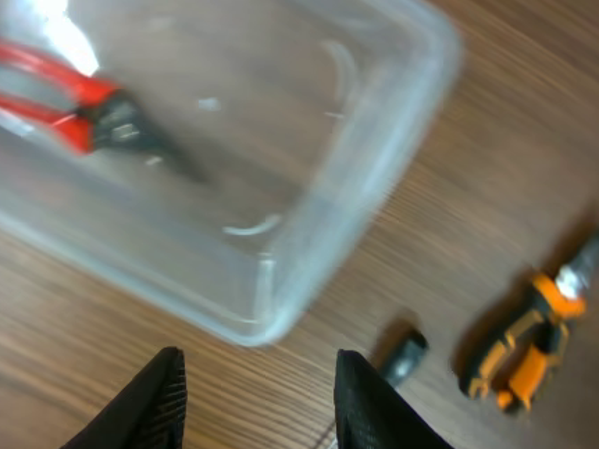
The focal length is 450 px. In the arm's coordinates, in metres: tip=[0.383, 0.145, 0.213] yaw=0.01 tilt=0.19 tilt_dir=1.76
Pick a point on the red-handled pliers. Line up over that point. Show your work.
Red-handled pliers: pixel (106, 124)
Where the gripper would land: (274, 175)
Offset right in the image: about -0.113 m
Offset up in the image: about 0.036 m
Image right, in the arm's axes = (cos(yaw), sin(yaw)) = (cos(0.01), sin(0.01)) = (1.000, 0.010)
Image up, in the arm's axes = (-sin(yaw), cos(yaw)) = (-0.010, 1.000)
Move = offset right * image right + offset up * image up = -0.113 * (1.000, 0.010) + 0.036 * (-0.010, 1.000) = (-0.113, 0.035) m
New position = tip + move = (0.383, 0.145) + (-0.113, 0.035) = (0.270, 0.180) m
Distance to move = sqrt((-0.113)^2 + 0.035^2) = 0.118 m
Lined up before moving (within 0.02 m)? 0.118 >= 0.02, so no
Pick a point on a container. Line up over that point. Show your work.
Container: pixel (285, 60)
Where the gripper would land: (274, 175)
Offset right in the image: about 0.007 m
Offset up in the image: about 0.077 m
Image right, in the arm's axes = (cos(yaw), sin(yaw)) = (cos(0.01), sin(0.01)) = (1.000, 0.010)
Image up, in the arm's axes = (-sin(yaw), cos(yaw)) = (-0.010, 1.000)
Move = offset right * image right + offset up * image up = 0.007 * (1.000, 0.010) + 0.077 * (-0.010, 1.000) = (0.006, 0.077) m
New position = tip + move = (0.383, 0.145) + (0.006, 0.077) = (0.389, 0.222) m
Distance to move = sqrt(0.006^2 + 0.077^2) = 0.077 m
Lined up before moving (within 0.02 m)? 0.077 >= 0.02, so no
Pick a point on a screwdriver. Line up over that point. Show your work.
Screwdriver: pixel (406, 353)
Where the gripper would land: (274, 175)
Offset right in the image: about 0.096 m
Offset up in the image: about -0.124 m
Image right, in the arm's axes = (cos(yaw), sin(yaw)) = (cos(0.01), sin(0.01)) = (1.000, 0.010)
Image up, in the arm's axes = (-sin(yaw), cos(yaw)) = (-0.010, 1.000)
Move = offset right * image right + offset up * image up = 0.096 * (1.000, 0.010) + (-0.124) * (-0.010, 1.000) = (0.097, -0.123) m
New position = tip + move = (0.383, 0.145) + (0.097, -0.123) = (0.480, 0.022) m
Distance to move = sqrt(0.097^2 + (-0.123)^2) = 0.157 m
Lined up before moving (within 0.02 m)? 0.157 >= 0.02, so no
